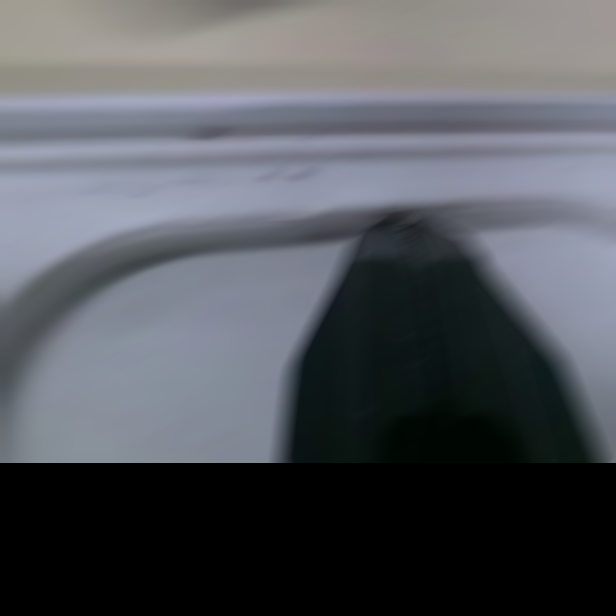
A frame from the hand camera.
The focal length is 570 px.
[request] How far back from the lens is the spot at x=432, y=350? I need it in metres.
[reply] I'd say 0.064 metres.
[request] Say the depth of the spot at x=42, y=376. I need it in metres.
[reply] It's roughly 0.085 metres from the lens.
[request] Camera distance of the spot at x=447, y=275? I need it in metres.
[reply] Roughly 0.072 metres from the viewpoint.
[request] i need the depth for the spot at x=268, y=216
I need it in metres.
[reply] Approximately 0.093 metres.
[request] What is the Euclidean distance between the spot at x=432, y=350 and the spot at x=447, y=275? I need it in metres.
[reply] The distance is about 0.012 metres.
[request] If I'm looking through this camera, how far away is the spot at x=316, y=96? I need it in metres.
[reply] I'd say 0.094 metres.
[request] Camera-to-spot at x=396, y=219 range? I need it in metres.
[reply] It's roughly 0.092 metres from the lens.
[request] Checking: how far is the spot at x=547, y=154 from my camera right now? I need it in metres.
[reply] I'd estimate 0.111 metres.
